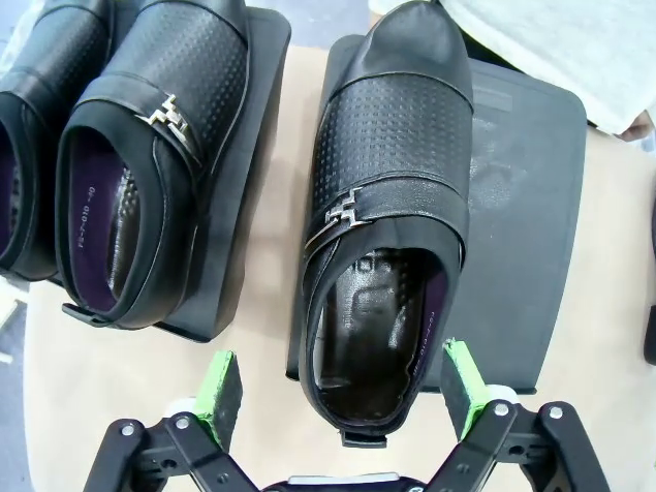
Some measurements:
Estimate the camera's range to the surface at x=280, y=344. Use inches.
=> About 12.7in.
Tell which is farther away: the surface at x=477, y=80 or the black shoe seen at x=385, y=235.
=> The surface at x=477, y=80.
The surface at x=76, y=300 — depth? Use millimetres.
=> About 169mm.
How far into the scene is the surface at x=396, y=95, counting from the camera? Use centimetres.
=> About 20.1cm.
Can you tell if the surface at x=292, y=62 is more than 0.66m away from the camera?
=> No.
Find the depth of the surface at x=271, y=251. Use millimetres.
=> About 333mm.
